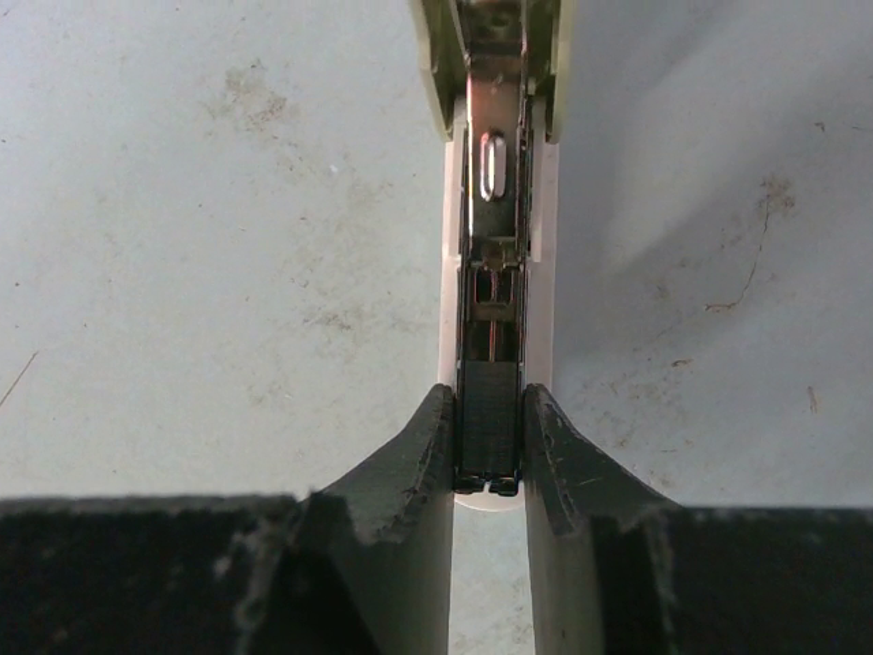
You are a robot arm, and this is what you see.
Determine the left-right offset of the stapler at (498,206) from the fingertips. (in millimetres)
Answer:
right 2 millimeters
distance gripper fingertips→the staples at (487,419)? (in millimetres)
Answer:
16 millimeters
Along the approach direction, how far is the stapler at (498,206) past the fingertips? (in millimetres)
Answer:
20 millimeters
